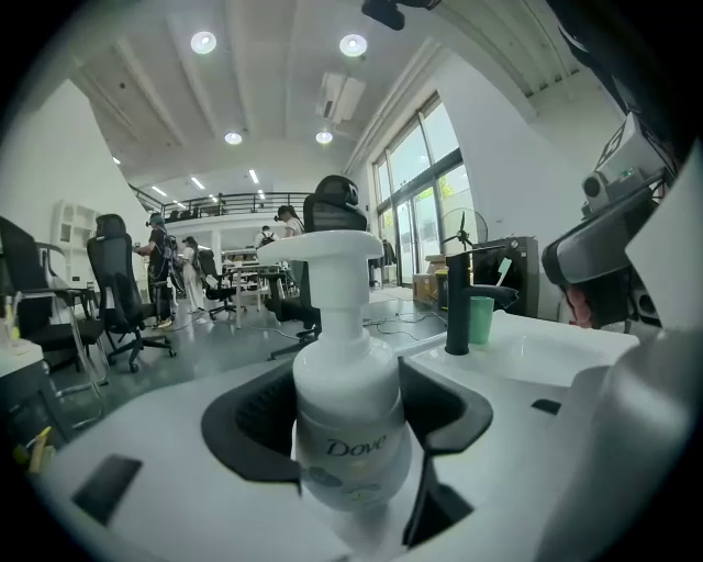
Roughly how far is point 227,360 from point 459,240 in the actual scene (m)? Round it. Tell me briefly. In the real scene, point 227,360 and point 459,240 are separated by 3.3 m, point to point.
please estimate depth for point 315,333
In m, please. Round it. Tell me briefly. Seen from the camera, point 315,333 lies at a depth of 1.1 m.
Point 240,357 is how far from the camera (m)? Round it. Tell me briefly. In camera coordinates, point 240,357 has a depth of 1.2 m.
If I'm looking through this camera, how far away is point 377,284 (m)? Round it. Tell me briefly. Seen from the camera, point 377,284 lies at a depth of 5.9 m.
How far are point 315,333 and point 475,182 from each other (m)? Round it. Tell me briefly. The vector from point 315,333 to point 475,182 has a length of 3.2 m.
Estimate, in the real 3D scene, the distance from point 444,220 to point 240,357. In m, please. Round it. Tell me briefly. Point 444,220 and point 240,357 sit about 4.2 m from each other.
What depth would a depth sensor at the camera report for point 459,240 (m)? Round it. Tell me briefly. The distance between the lens and point 459,240 is 2.4 m.
